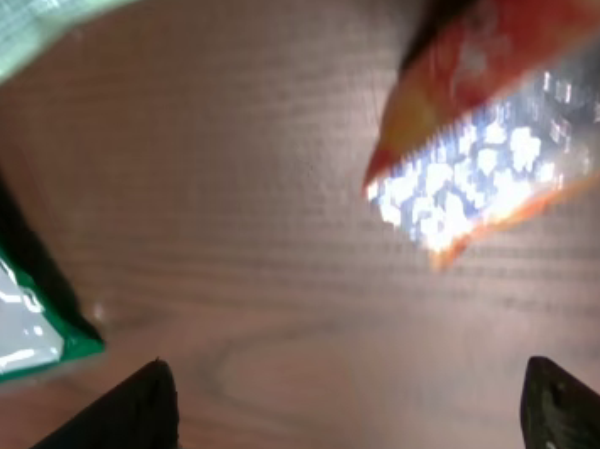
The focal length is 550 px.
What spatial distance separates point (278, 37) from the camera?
0.473 ft

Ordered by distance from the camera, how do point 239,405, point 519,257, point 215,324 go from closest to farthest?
point 519,257 < point 215,324 < point 239,405

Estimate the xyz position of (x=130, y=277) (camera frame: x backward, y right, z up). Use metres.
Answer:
(-0.221, -0.066, -0.021)

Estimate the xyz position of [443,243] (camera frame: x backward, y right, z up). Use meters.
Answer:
(-0.103, 0.028, -0.004)

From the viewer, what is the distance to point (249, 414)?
10.03 inches

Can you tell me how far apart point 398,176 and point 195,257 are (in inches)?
4.77

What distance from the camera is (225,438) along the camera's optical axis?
273mm

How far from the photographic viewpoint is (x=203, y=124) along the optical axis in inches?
6.60

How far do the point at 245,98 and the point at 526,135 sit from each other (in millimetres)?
92

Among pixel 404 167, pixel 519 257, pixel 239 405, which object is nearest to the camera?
pixel 404 167

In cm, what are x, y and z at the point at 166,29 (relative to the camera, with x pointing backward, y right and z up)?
(-15.3, -3.7, 5.4)

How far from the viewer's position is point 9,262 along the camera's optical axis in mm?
214

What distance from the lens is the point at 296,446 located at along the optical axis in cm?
25.9

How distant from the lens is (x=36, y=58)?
171 millimetres

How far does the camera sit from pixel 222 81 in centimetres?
15.7

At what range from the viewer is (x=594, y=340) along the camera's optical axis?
17.2cm

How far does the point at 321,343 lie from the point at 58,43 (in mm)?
135

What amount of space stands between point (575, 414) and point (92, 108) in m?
0.160

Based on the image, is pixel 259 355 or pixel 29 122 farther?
pixel 259 355

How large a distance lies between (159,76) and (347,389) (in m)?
0.140

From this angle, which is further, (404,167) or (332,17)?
(332,17)

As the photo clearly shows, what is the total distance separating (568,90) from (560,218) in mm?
80

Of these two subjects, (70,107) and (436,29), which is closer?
(436,29)
